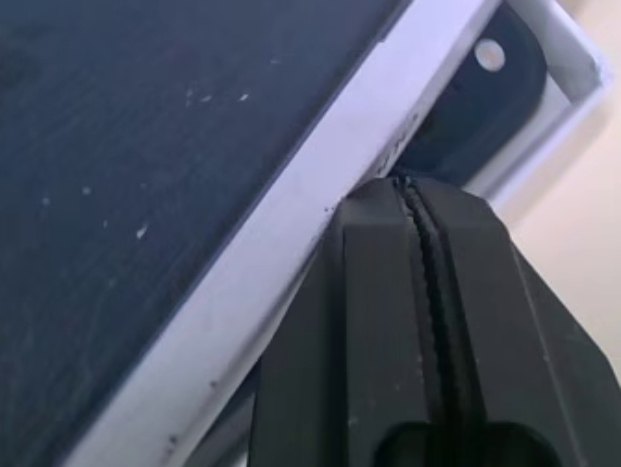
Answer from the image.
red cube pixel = not in frame
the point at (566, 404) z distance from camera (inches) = 2.4
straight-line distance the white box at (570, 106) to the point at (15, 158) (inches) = 4.2
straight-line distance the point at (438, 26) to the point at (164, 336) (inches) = 2.2
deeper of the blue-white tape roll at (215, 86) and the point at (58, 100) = no blue-white tape roll in this image
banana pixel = not in this picture
